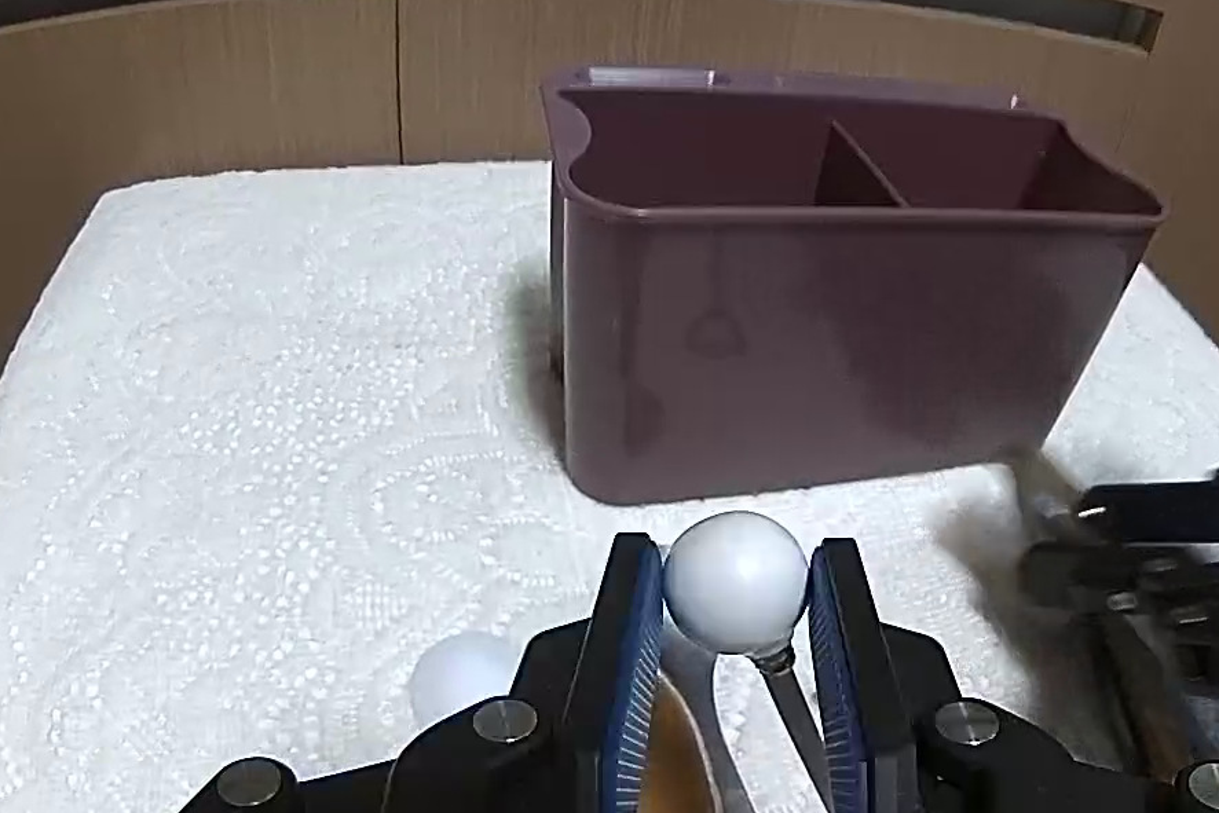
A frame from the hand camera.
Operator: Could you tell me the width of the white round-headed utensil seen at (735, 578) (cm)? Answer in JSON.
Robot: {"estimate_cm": 2.1}
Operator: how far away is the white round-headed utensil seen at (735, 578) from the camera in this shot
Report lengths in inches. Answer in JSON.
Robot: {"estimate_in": 4.5}
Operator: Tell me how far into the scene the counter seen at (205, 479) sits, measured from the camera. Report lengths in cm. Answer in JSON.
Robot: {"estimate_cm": 23.1}
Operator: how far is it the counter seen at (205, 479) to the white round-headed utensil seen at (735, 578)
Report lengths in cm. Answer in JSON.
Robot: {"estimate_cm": 20.5}
